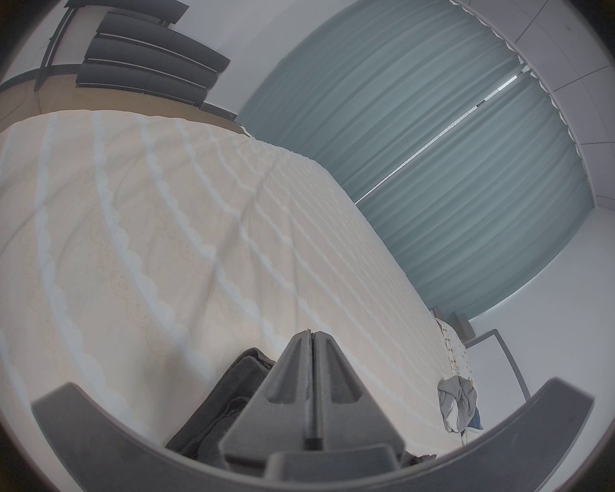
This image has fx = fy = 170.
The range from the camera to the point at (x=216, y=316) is 6.1 inches.
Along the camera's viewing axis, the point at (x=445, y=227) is 48.4 inches out.
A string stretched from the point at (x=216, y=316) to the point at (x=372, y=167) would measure 60.1 inches.
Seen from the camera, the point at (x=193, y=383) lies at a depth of 4.0 inches.
